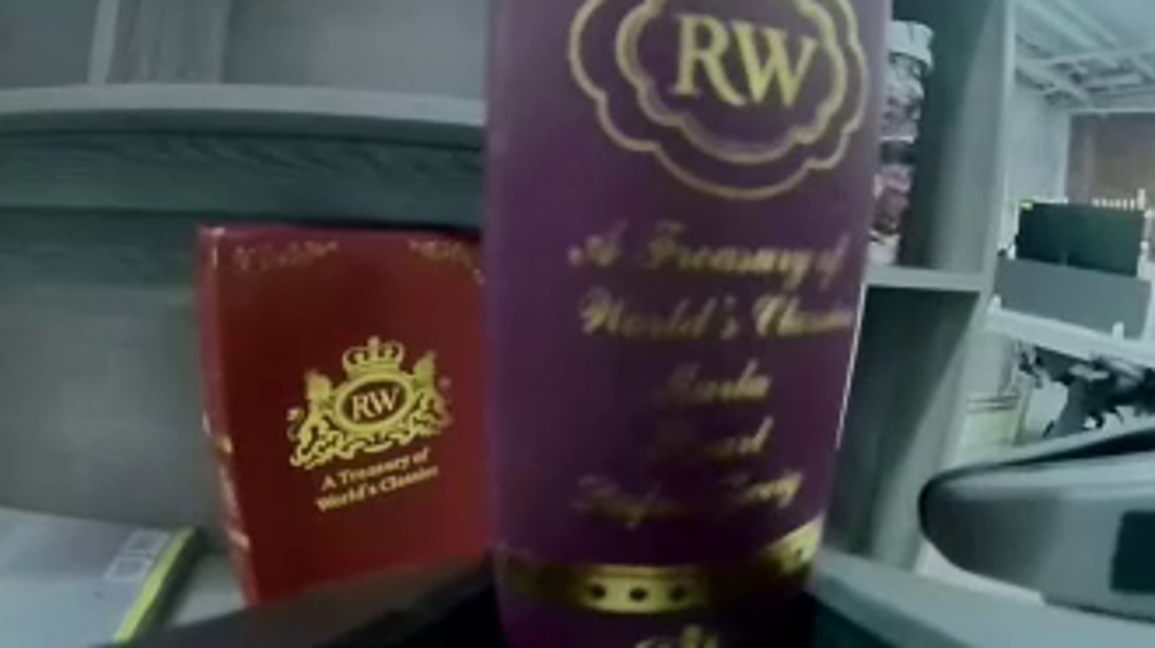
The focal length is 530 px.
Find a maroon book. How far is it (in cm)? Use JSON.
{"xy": [691, 19], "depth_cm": 4.8}
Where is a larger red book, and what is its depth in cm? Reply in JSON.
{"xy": [341, 338], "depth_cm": 26.1}
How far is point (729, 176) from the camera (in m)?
0.05
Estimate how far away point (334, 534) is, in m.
0.27
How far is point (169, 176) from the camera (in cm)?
26.8
